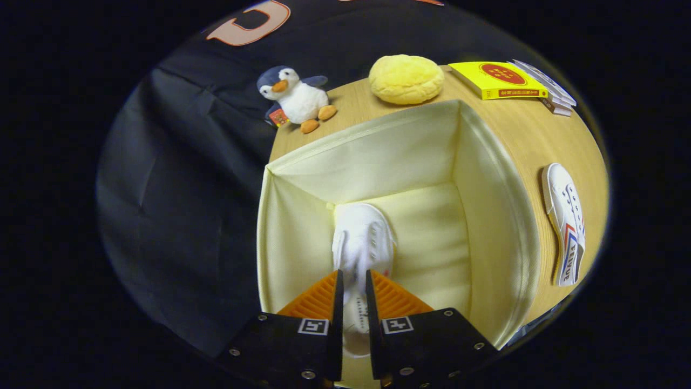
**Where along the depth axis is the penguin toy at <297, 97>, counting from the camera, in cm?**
approx. 31.9 centimeters

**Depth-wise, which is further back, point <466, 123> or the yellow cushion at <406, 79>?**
the yellow cushion at <406, 79>

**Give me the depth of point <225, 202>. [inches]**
approx. 25.1 inches

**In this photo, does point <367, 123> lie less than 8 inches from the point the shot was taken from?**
yep

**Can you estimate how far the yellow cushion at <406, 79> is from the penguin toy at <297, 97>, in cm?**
approx. 23.7 centimeters

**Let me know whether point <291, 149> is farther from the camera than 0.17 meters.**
yep

